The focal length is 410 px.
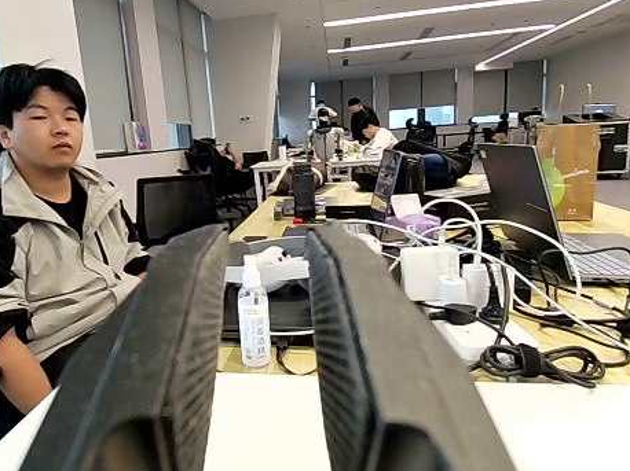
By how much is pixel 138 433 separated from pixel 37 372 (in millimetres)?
965

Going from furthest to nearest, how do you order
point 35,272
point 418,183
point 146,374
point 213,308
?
point 418,183 → point 35,272 → point 213,308 → point 146,374

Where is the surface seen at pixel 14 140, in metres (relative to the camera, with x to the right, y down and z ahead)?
(-0.665, -0.210, 0.855)

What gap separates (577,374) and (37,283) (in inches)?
38.18

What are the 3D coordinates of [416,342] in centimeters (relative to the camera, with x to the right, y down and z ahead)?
(1.5, 1.6, 6.7)

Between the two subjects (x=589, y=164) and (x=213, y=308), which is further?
(x=589, y=164)

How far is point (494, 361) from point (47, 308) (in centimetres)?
87.9

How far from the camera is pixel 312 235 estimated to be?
0.296ft

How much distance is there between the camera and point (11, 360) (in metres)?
0.78

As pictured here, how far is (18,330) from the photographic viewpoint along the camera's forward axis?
83.2cm

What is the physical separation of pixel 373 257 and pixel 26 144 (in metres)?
1.03

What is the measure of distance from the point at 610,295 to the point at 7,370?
108.3 cm

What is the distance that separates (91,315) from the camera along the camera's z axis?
948 mm

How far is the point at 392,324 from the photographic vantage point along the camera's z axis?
0.222ft

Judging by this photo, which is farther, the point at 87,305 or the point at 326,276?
the point at 87,305

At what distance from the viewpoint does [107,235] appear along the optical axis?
41.06 inches

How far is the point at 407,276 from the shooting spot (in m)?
0.65

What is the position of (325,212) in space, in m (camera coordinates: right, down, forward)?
(0.034, -0.084, 1.473)

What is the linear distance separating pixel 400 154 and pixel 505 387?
773mm

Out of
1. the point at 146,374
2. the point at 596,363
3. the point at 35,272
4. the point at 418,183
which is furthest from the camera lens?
the point at 418,183

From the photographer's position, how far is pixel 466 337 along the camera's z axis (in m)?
0.55

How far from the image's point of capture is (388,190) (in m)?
1.12

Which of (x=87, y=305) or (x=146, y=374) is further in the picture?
(x=87, y=305)
